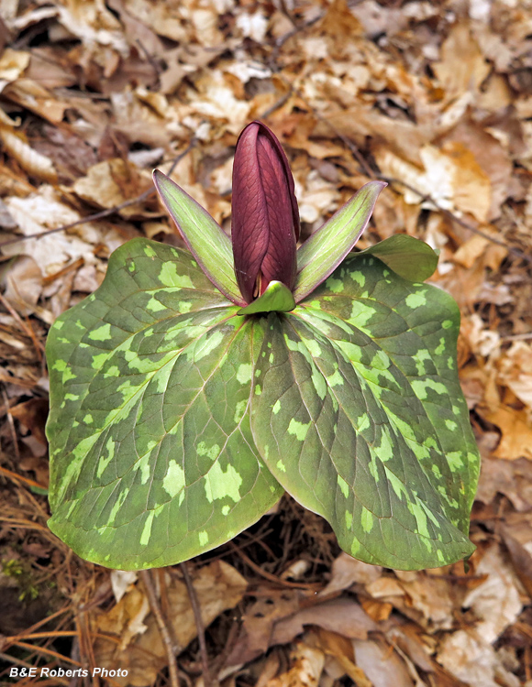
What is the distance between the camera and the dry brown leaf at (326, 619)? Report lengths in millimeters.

264 mm

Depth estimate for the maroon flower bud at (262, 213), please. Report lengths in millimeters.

194 mm

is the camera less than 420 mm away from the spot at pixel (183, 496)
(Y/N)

Y

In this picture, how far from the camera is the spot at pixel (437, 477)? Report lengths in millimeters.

214 mm

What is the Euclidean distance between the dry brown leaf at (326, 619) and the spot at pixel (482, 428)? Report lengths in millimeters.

137 mm

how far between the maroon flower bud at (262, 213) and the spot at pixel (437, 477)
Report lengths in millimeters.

109 mm

